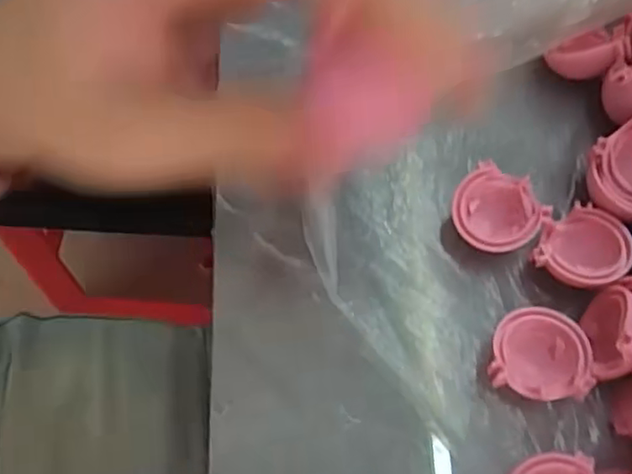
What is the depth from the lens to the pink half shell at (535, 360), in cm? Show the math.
Opposite edges: (488, 366), (593, 366)
Real size across the view ≈ 3.4 cm
Size in pixels = 593 - 488 = 105 px
Focal length ≈ 620 px
Depth = focal length × real size / size in pixels = 620 × 3.4 / 105 = 20.1 cm
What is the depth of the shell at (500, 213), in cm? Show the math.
Opposite edges: (458, 185), (535, 238)
Real size across the view ≈ 3.2 cm
Size in pixels = √((535 - 458)² + (238 - 185)²) = 93 px
Depth = focal length × real size / size in pixels = 620 × 3.2 / 93 = 21.3 cm
